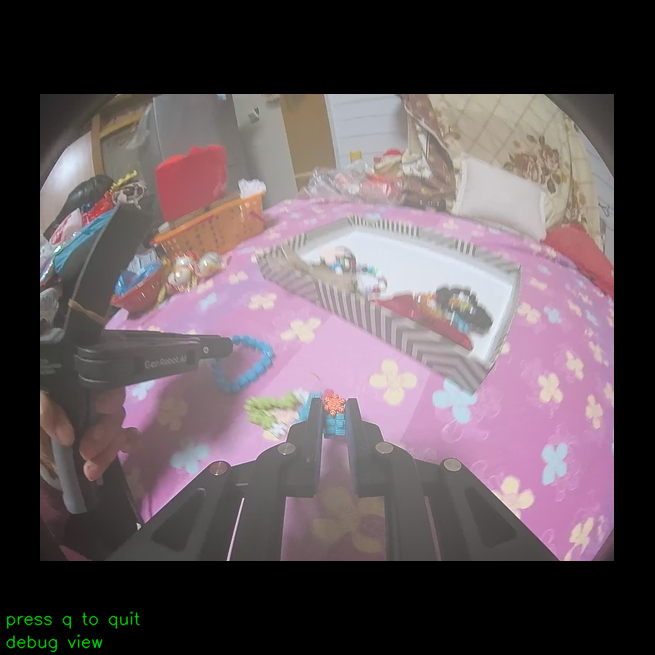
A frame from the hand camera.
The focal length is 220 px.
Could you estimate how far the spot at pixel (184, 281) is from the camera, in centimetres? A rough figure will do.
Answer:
36
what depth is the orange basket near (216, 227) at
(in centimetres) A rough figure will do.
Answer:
43
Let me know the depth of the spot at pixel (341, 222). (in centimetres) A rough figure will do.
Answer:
38
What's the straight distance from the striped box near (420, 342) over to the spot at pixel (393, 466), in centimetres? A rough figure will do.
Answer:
12
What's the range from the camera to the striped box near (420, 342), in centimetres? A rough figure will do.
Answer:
16
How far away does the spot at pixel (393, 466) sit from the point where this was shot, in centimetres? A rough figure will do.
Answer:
7
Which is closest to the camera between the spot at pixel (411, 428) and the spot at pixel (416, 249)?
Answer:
spot at pixel (411, 428)
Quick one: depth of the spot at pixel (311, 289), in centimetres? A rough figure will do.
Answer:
24
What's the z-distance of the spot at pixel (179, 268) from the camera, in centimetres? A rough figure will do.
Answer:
36
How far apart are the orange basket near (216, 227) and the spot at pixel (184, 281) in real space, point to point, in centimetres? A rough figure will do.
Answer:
17
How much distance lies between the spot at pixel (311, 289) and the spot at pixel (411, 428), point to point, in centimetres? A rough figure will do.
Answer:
17
